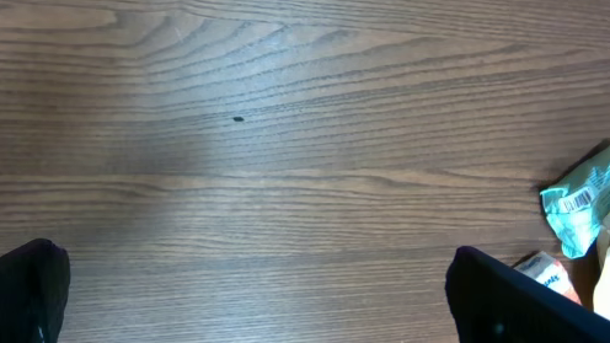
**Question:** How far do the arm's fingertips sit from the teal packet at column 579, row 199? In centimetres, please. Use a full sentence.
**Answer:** The teal packet at column 579, row 199 is located 42.0 cm from the end effector's fingertips.

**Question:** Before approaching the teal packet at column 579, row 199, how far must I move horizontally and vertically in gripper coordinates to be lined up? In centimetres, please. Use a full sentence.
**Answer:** The gripper should go 31.0 cm to the right and 15.9 cm down.

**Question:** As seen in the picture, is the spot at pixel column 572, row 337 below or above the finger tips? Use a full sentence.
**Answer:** The spot at pixel column 572, row 337 appears below the finger tips in the picture.

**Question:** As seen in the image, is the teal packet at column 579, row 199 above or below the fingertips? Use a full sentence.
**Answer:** In the image, the teal packet at column 579, row 199 is above the fingertips.

